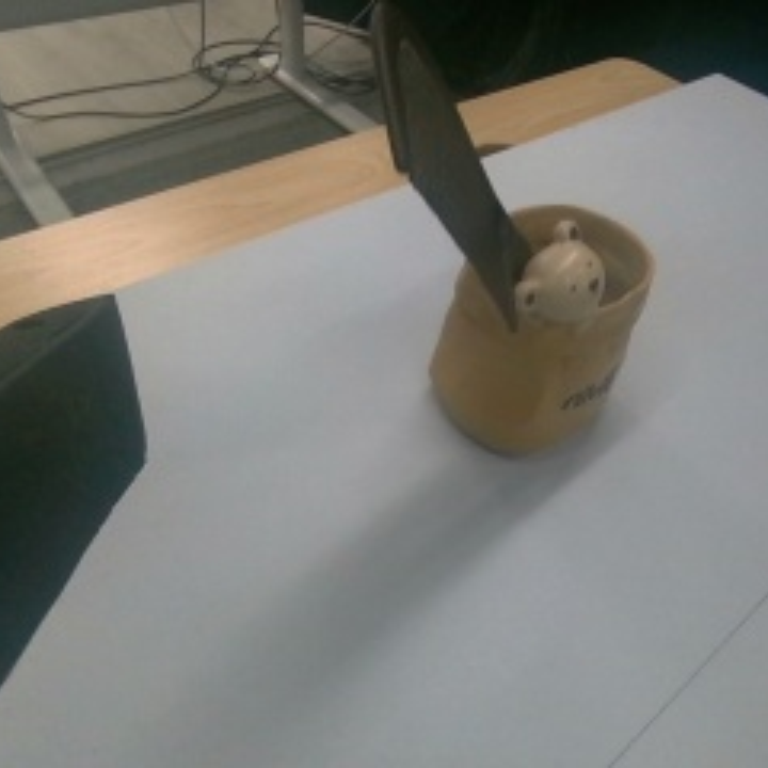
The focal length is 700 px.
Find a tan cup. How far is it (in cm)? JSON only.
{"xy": [526, 379], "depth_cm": 26.5}
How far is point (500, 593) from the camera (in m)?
0.26
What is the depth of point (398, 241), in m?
0.40
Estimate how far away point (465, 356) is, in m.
0.28
